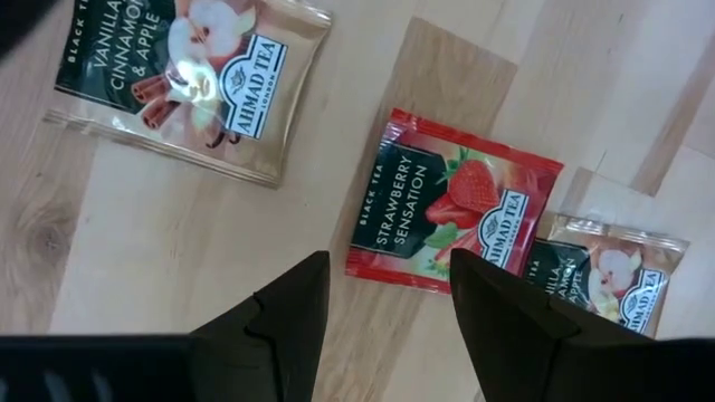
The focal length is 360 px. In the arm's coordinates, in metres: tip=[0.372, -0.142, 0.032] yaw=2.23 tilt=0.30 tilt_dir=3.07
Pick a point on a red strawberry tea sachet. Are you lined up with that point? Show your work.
Red strawberry tea sachet: at (453, 212)
Spot straight below the gripper: (369, 243)
Gap right in the picture ≈ 0.033 m
Gap up in the picture ≈ 0.011 m
Picture right, in the arm's axes = (cos(yaw), sin(yaw)) = (cos(2.23), sin(2.23)) = (-0.612, 0.790)
Picture up, in the arm's axes = (-sin(yaw), cos(yaw)) = (-0.790, -0.612)
Move = gap right × picture right + gap up × picture up = 0.033 × (-0.612, 0.790) + 0.011 × (-0.790, -0.612) = (-0.029, 0.019) m
Target = tip + move = (0.372, -0.142) + (-0.029, 0.019) = (0.343, -0.123) m
Length of the move = √((-0.029)² + 0.019²) = 0.035 m
Lined up (within 0.02 m)? 0.035 ≥ 0.02, so no
